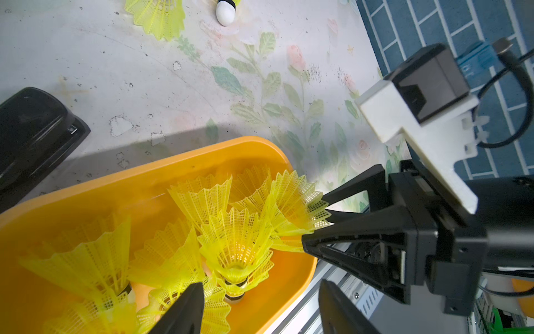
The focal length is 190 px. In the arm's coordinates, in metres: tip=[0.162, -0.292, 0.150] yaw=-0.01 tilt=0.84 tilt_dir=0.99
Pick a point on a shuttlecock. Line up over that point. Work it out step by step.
Shuttlecock: at (160, 15)
Where the gripper would land: (213, 257)
Offset right in the image ≈ -0.063 m
Offset up in the image ≈ 0.257 m
Image right, in the arm's axes = (cos(yaw), sin(yaw)) = (cos(-0.01), sin(-0.01)) = (1.000, -0.010)
Image up, in the arm's axes = (-sin(yaw), cos(yaw)) = (0.010, 1.000)
Move = offset right × image right + offset up × image up = -0.063 × (1.000, -0.010) + 0.257 × (0.010, 1.000) = (-0.060, 0.258) m
Goal = tip + move = (0.162, -0.292) + (-0.060, 0.258) = (0.102, -0.034) m
Length of the move = √((-0.060)² + 0.258²) = 0.265 m
Already lined up (within 0.02 m)? 0.265 ≥ 0.02, so no
